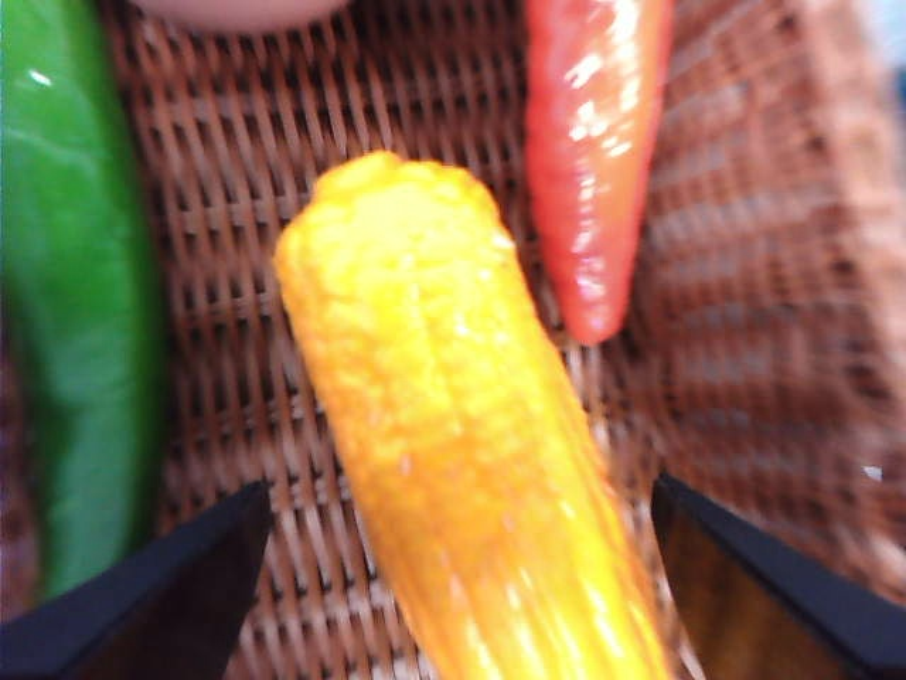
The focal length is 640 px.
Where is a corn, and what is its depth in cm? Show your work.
Position in the image: (486, 499)
Opposite edges: (348, 476), (573, 395)
Apparent size = sqrt((573 - 348)^2 + (476 - 395)^2) = 239 px
True size ≈ 4.4 cm
Distance = focal length * true size / apparent size = 640 * 4.4 / 239 = 11.8 cm
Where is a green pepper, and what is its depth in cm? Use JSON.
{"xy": [82, 301], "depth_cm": 12.6}
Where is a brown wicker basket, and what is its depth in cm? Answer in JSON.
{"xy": [750, 378], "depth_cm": 13.7}
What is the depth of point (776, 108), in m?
0.12
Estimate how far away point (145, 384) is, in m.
0.13
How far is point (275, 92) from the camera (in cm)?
15.7
